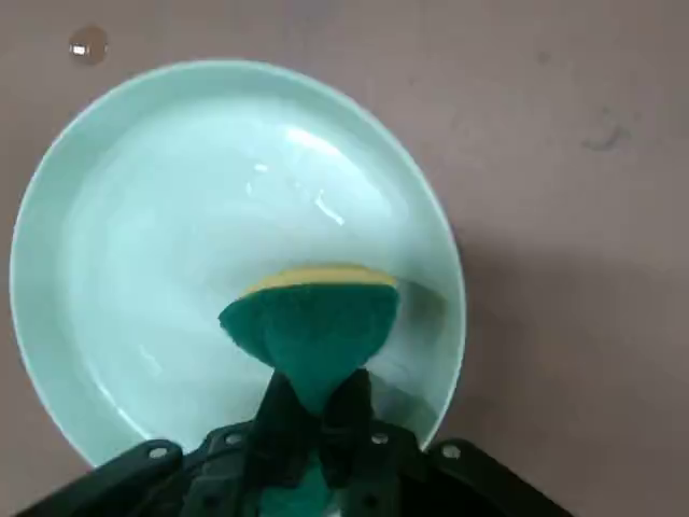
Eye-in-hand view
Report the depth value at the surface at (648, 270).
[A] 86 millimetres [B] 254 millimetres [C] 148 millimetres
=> C
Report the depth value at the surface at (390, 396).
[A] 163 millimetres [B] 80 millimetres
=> A
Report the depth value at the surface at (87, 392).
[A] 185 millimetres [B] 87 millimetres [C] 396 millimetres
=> A
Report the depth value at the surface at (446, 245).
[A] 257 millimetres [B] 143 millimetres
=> B
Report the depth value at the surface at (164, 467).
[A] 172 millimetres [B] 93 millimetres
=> B
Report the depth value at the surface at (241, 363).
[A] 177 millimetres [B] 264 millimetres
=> A
